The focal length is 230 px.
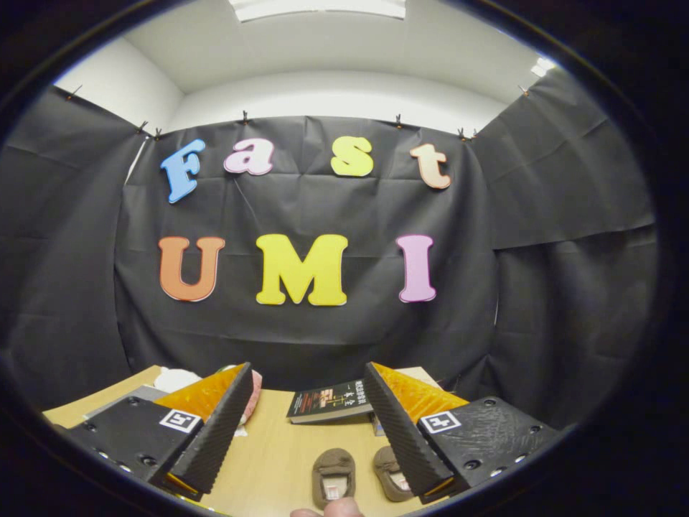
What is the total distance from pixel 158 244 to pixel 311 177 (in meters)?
0.80

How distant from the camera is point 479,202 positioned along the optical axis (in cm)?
97.3

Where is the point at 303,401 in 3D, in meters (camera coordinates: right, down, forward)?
(-0.110, 0.505, 0.571)

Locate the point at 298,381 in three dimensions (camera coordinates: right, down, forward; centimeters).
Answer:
(-17.2, 57.8, 80.6)

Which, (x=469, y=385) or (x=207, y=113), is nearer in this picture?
(x=469, y=385)

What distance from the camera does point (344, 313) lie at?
870mm

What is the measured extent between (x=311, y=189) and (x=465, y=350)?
1.08 metres

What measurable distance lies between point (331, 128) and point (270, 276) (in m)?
0.86

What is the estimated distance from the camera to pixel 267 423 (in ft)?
1.57

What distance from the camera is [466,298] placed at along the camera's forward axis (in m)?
0.92

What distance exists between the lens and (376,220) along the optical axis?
3.056ft

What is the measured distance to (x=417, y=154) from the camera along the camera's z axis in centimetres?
98.6

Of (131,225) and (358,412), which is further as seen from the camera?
(131,225)

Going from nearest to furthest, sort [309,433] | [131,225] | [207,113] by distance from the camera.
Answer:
[309,433]
[131,225]
[207,113]

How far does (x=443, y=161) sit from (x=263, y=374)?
1400mm

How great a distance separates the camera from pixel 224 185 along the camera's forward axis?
88.8 centimetres

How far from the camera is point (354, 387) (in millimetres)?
599

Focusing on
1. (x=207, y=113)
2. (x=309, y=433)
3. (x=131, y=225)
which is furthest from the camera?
(x=207, y=113)

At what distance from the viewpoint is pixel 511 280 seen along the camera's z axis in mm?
839

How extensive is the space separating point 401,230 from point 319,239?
34.4 cm

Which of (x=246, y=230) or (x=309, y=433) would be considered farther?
(x=246, y=230)

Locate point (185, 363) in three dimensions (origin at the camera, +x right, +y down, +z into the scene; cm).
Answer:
(-68.1, 53.5, 73.0)

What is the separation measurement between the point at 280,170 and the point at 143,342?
3.752 feet
